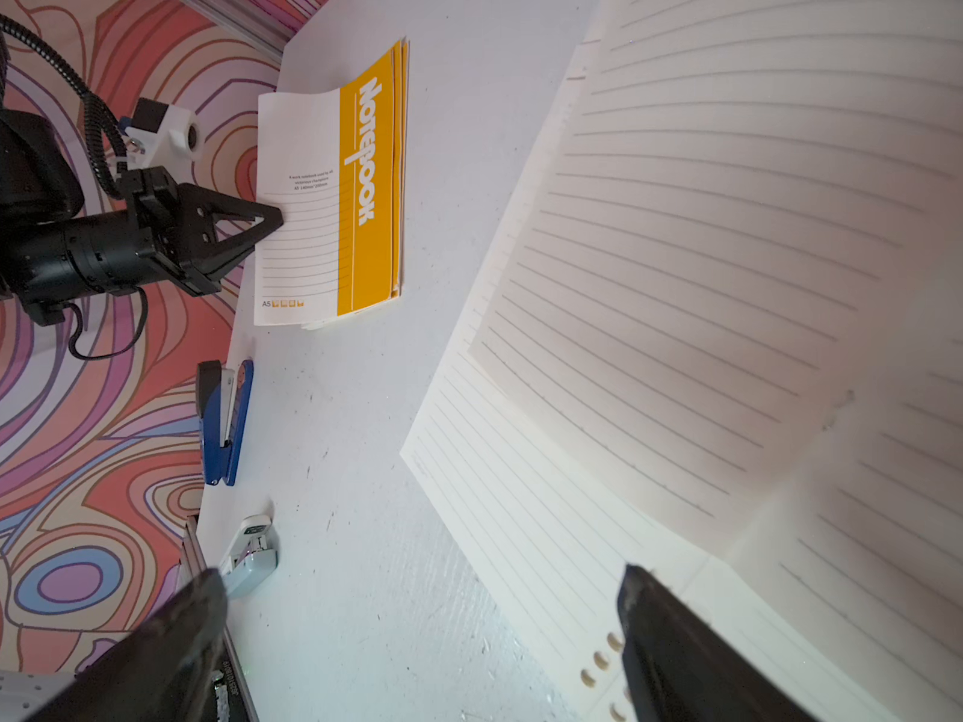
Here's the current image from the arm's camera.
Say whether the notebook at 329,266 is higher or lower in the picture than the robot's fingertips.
higher
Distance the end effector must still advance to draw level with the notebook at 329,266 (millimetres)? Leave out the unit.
292
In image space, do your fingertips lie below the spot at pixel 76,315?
yes
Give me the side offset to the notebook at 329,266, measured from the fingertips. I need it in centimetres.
9.0 to the left
